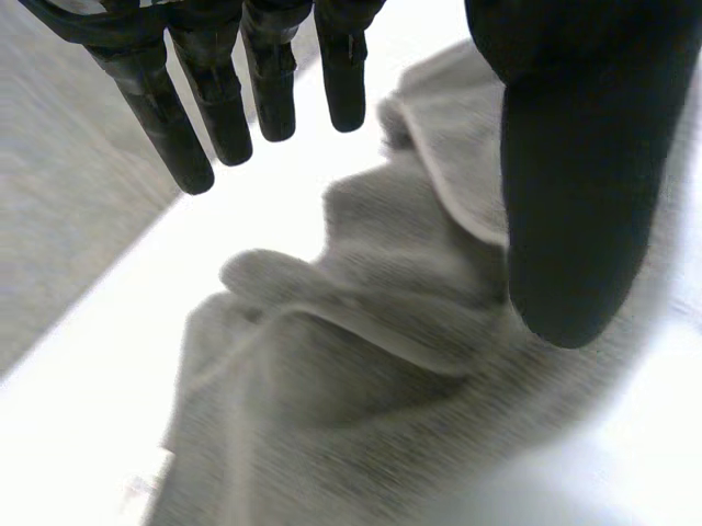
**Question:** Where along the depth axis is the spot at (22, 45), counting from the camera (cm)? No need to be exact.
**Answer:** 53 cm.

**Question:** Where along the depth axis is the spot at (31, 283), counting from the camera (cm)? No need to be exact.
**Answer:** 57 cm.

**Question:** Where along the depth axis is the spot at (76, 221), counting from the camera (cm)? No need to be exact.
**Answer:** 60 cm.

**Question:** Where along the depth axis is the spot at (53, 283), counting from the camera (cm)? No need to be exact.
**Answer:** 59 cm.

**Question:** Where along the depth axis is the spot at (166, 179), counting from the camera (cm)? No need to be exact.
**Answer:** 67 cm.

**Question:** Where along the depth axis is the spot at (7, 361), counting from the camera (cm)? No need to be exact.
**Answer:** 57 cm.

